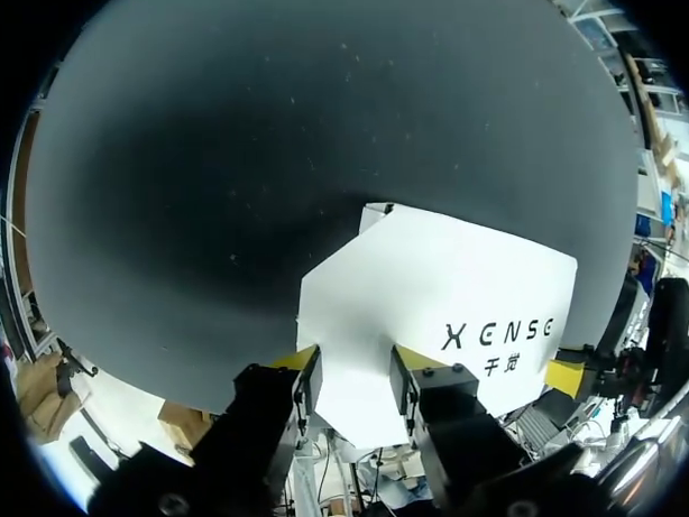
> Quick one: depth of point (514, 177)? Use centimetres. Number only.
15.0
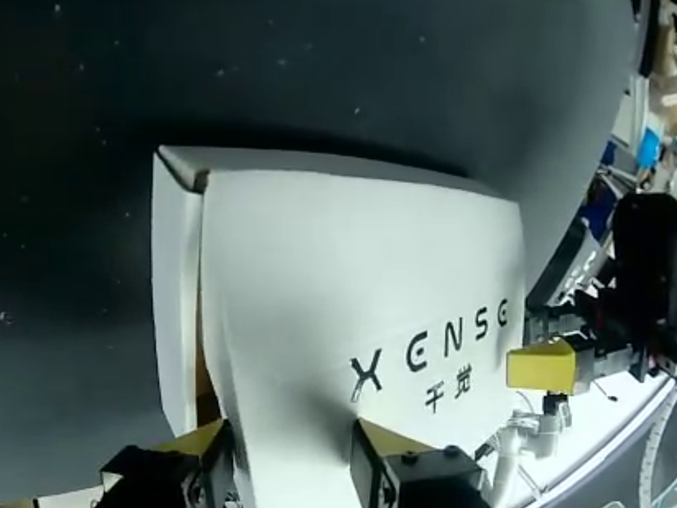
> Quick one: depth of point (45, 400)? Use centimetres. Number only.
10.4
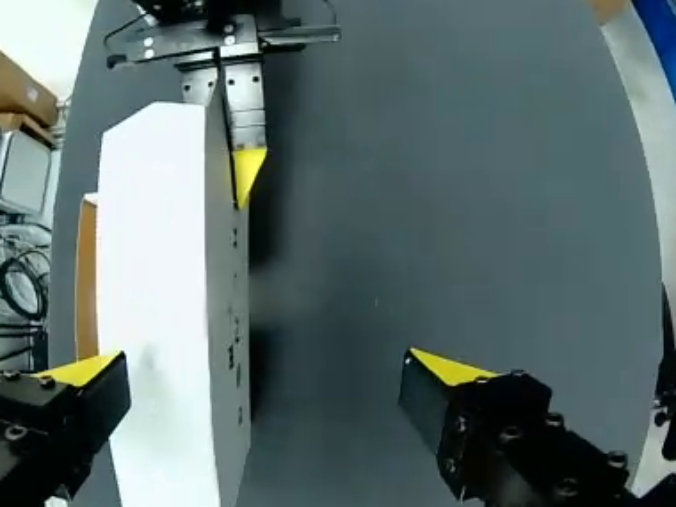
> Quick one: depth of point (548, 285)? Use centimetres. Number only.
32.5
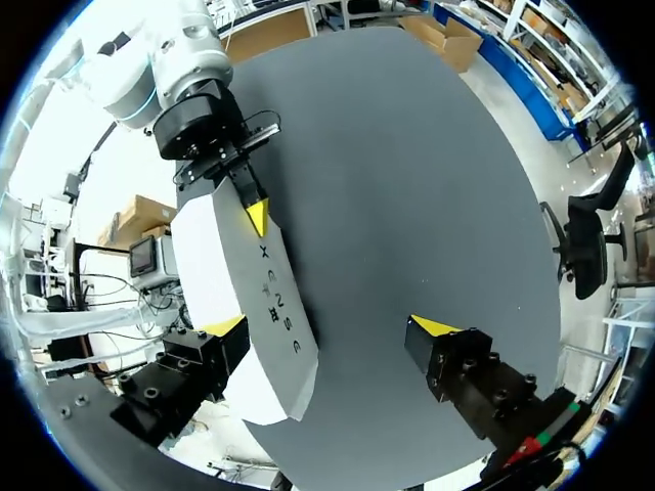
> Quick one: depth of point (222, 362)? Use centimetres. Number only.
7.0
